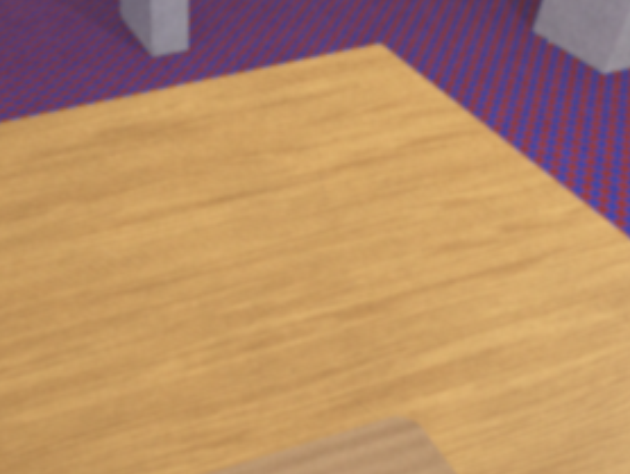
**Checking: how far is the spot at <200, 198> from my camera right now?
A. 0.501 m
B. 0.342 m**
A

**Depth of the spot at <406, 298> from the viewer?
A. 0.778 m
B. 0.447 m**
B

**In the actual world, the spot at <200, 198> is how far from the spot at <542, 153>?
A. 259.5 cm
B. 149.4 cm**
B

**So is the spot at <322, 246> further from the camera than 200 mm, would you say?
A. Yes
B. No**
A

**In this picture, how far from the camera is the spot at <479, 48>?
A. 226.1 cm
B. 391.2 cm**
A

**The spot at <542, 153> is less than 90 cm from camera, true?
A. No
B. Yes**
A

